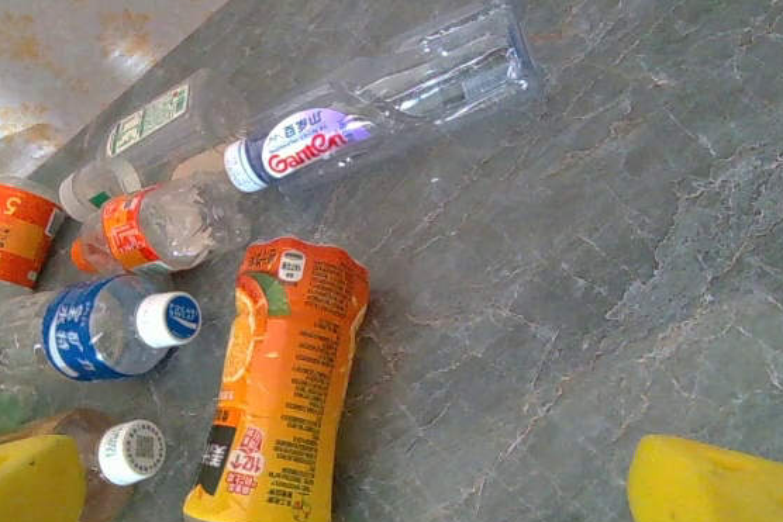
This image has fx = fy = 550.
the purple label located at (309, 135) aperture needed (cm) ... 2.6
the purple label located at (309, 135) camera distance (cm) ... 29.0
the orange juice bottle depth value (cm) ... 20.9
